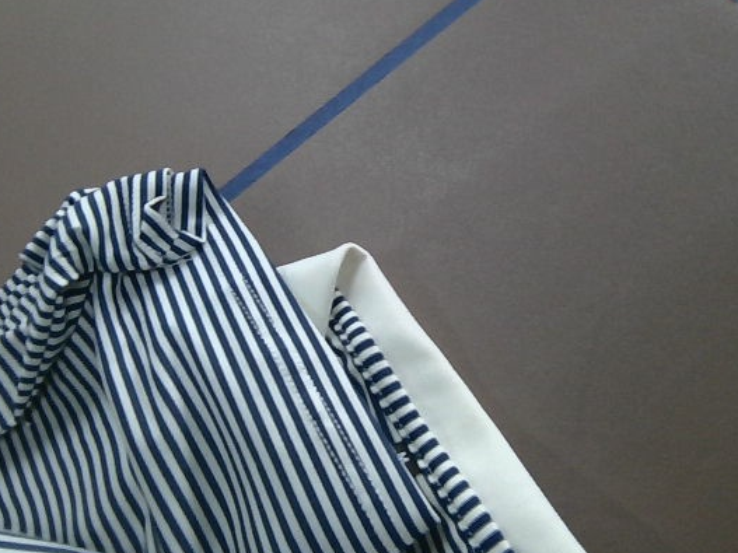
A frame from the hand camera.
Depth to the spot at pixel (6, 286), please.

0.29 meters.

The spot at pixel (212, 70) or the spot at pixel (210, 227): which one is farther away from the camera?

The spot at pixel (212, 70) is the farther one.

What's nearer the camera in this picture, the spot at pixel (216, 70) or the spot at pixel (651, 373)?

Going with the spot at pixel (651, 373).

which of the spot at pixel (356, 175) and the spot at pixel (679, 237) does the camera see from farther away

The spot at pixel (356, 175), it's more distant.

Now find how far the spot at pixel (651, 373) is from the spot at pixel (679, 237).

0.06 meters or so.

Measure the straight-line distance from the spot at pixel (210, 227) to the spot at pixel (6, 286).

About 0.09 meters.

